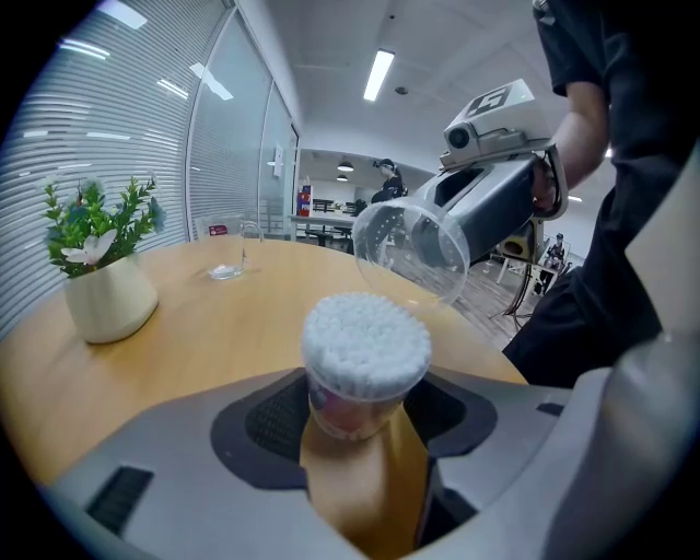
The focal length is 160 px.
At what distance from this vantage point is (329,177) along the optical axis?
11.295 ft

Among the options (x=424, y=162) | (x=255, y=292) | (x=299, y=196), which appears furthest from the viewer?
(x=424, y=162)

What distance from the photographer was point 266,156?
1.603 m

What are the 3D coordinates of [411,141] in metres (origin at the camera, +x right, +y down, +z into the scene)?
(1.277, -3.008, 2.818)

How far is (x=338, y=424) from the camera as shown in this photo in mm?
68

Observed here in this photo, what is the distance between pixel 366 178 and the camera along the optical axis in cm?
350.6

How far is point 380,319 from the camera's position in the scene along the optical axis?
7.3 centimetres

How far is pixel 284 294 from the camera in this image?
0.218m

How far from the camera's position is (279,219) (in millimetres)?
2456

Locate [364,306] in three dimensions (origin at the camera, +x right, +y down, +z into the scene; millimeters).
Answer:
(6, 13, 79)

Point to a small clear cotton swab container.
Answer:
[364,348]

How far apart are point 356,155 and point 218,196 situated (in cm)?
310.9

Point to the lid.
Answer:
[413, 251]

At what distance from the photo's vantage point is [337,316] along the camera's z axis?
0.072m

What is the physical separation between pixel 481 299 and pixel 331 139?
3.997 metres

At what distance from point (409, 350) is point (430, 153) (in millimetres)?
4430

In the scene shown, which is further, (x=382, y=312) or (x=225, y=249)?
(x=225, y=249)

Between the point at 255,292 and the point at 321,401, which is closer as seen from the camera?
the point at 321,401

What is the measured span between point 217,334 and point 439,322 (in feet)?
0.844
